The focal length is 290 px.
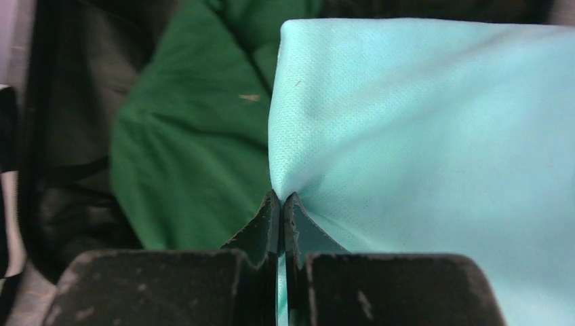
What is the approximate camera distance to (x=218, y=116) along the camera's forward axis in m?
0.28

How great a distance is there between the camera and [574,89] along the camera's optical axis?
0.593 feet

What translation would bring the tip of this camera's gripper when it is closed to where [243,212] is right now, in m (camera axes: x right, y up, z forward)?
(-0.036, -0.027, 0.113)

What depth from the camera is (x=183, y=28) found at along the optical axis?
0.952 ft

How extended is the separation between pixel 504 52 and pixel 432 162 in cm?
7.8

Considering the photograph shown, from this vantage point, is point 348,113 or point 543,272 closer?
point 348,113

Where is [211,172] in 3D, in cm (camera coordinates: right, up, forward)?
(-7.0, -0.8, 27.8)

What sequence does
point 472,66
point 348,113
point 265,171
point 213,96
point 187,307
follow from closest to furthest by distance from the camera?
point 187,307, point 348,113, point 472,66, point 265,171, point 213,96

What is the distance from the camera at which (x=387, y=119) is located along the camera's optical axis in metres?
0.15

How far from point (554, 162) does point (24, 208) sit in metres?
0.47

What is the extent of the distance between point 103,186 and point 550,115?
43.6cm

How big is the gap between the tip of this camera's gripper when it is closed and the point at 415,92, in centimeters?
9.1

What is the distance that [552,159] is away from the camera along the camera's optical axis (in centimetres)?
18.2

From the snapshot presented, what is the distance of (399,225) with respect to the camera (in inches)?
6.54

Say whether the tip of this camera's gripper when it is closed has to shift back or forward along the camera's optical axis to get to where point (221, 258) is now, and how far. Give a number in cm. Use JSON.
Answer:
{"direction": "back", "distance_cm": 11.6}

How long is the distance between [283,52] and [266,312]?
117 mm

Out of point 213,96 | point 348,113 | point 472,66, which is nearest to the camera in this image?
point 348,113

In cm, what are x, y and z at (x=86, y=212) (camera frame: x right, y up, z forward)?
(-23.8, -5.8, 34.7)

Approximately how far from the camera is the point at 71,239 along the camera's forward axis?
328 millimetres

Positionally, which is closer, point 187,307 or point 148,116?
point 187,307

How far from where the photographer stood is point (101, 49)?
0.33 metres

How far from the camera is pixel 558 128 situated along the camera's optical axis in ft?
0.59

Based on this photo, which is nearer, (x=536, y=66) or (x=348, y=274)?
(x=348, y=274)

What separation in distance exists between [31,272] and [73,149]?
28.7cm

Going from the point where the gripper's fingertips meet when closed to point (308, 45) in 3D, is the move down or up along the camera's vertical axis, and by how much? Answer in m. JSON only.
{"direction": "up", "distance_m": 0.074}

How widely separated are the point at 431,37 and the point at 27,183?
0.39 m

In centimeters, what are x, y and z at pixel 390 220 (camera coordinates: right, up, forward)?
(5.8, -3.2, 16.4)
